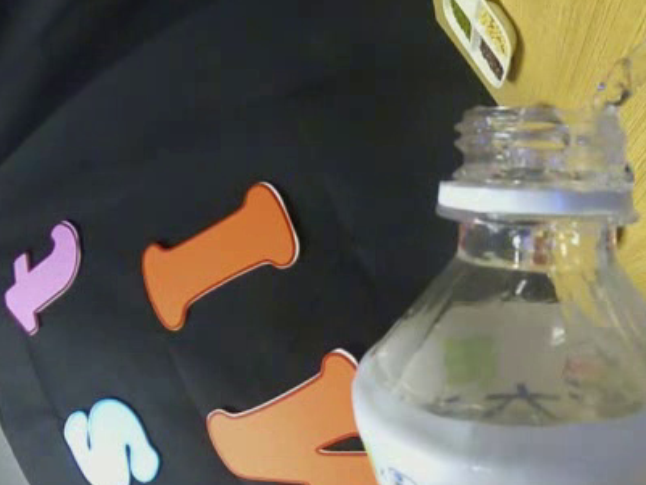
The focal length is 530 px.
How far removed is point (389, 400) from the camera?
79mm

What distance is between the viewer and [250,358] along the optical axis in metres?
0.828

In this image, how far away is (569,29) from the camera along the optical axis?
16.57 inches

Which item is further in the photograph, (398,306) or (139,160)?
(139,160)

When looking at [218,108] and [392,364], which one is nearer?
[392,364]

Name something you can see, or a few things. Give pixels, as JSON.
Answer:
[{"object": "clear bottle", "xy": [521, 466]}]

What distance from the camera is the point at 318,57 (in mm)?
913

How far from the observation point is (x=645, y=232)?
47.1cm

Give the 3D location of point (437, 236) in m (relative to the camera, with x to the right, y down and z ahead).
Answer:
(0.164, -0.011, 0.754)

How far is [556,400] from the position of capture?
2.59 inches

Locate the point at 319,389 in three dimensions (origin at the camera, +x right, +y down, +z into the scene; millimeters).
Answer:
(-13, 246, 766)

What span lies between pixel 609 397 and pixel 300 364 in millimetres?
754

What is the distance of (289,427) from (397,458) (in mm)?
755

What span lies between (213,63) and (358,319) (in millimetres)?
655

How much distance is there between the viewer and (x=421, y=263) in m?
0.753

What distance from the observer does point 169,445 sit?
0.867 m

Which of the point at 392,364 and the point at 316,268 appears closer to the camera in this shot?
the point at 392,364

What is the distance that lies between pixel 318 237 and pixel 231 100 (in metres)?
0.369
